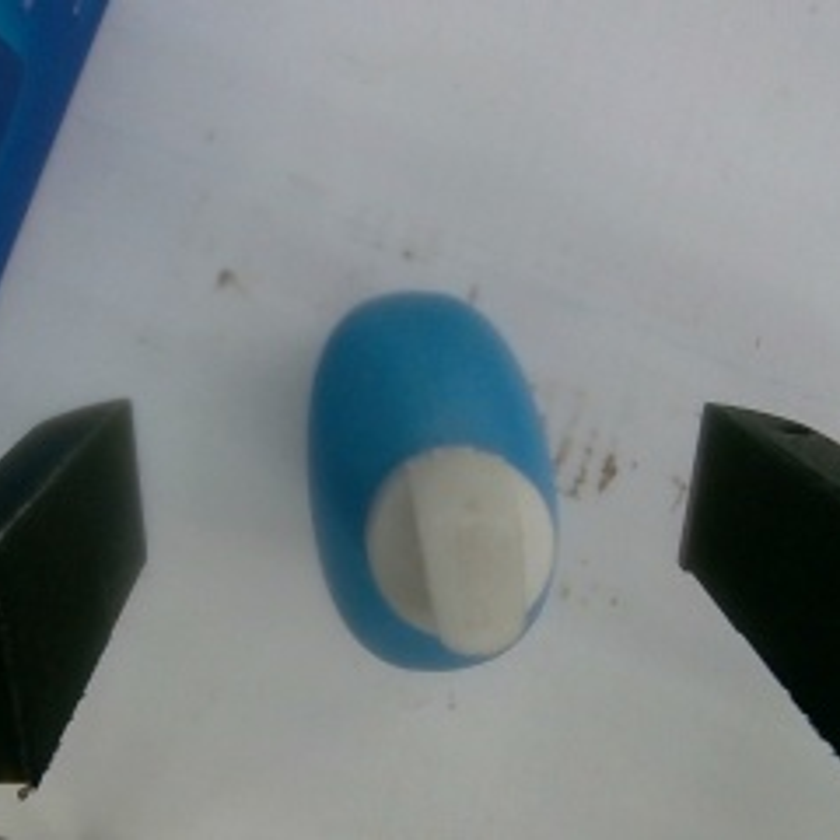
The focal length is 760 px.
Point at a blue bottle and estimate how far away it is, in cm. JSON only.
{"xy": [428, 460], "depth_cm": 13.9}
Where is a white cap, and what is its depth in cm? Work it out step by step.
Location: (460, 533)
Opposite edges: (372, 502), (541, 587)
Apparent size = sqrt((541 - 372)^2 + (587 - 502)^2) = 189 px
Actual size ≈ 3.2 cm
Depth = focal length * actual size / apparent size = 760 * 3.2 / 189 = 12.9 cm
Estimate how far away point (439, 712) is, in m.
0.327
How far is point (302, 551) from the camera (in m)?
0.321
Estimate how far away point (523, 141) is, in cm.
31.5
